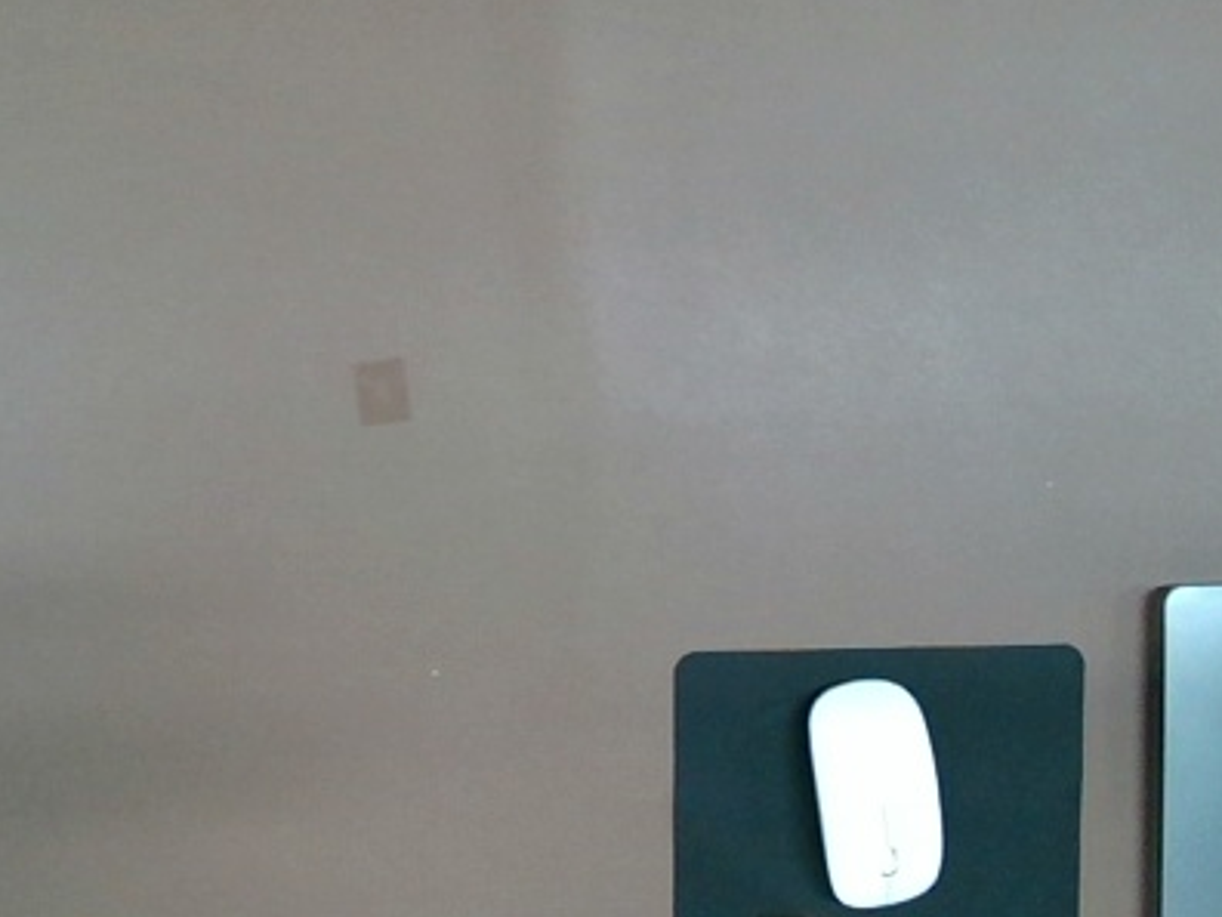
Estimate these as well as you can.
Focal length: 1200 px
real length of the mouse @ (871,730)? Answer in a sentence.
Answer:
That's around 11.1 cm.
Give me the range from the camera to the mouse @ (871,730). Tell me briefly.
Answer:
Roughly 58.3 cm from the viewpoint.
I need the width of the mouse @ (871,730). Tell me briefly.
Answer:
The mouse @ (871,730): about 5.9 cm.
